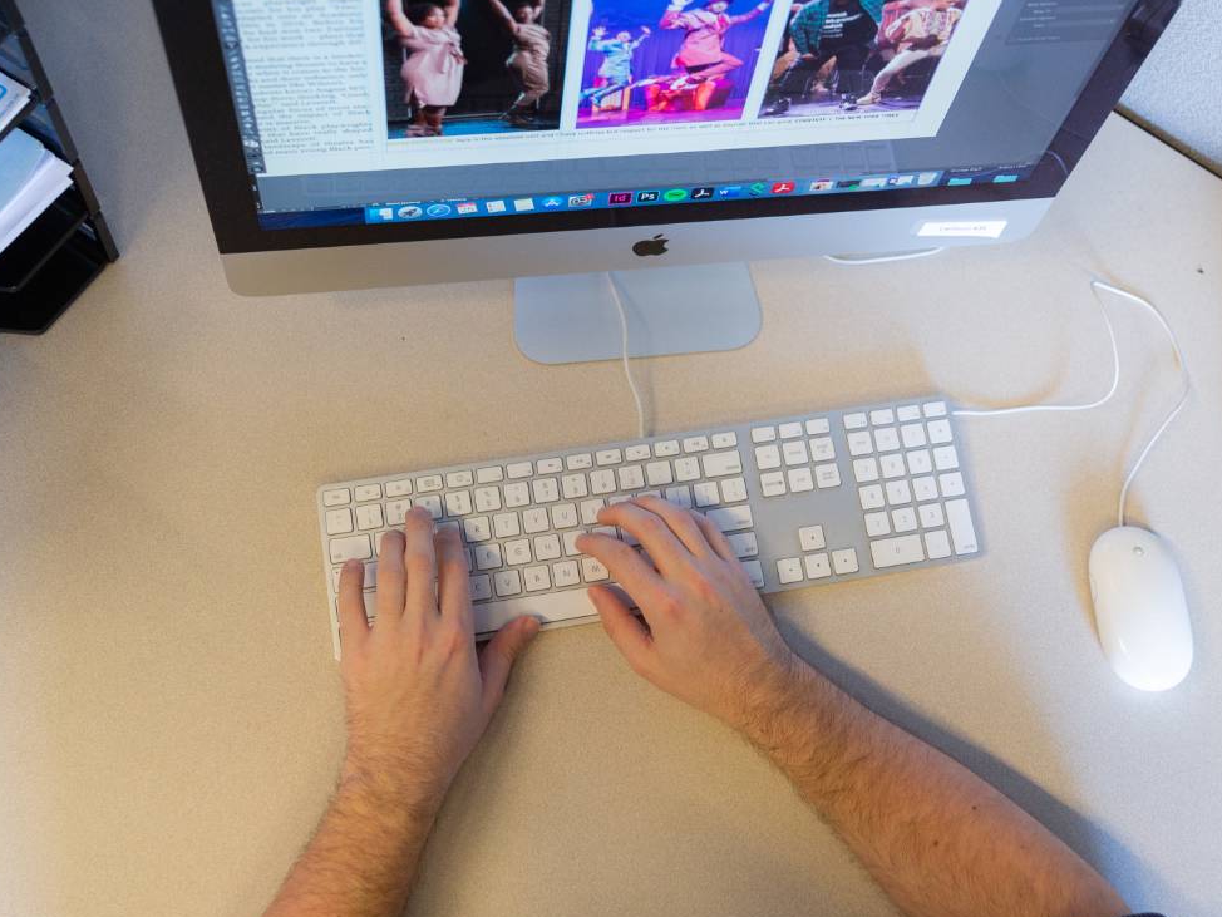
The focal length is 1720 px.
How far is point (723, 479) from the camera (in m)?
1.045
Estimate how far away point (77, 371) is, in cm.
104.4
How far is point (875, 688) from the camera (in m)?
1.009
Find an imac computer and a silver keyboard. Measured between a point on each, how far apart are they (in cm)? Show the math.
Imac computer: at (654, 74), depth ≈ 87.6 cm
Silver keyboard: at (717, 468), depth ≈ 104.7 cm
Gap across the image ≈ 22.0 cm
Depth gap = 104.7 - 87.6 = 17.1 cm
Distance = √(gap across the image² + depth gap²) = √(22.0² + 17.1²) = 27.9 cm
